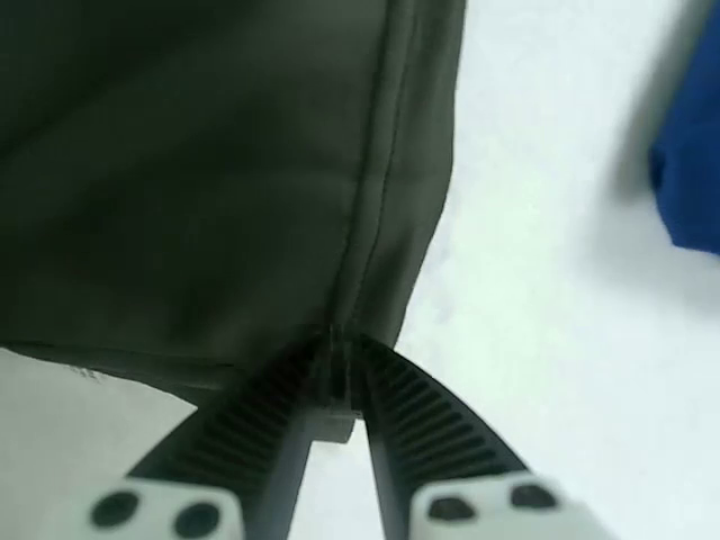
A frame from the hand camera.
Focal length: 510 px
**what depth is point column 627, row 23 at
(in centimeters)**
14 cm

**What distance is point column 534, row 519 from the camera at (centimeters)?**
7 cm

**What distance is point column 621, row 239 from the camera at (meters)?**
0.15 m

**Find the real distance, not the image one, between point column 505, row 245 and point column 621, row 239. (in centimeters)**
3 cm

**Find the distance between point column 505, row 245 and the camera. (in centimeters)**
15 cm

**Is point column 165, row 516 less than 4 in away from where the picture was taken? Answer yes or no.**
yes

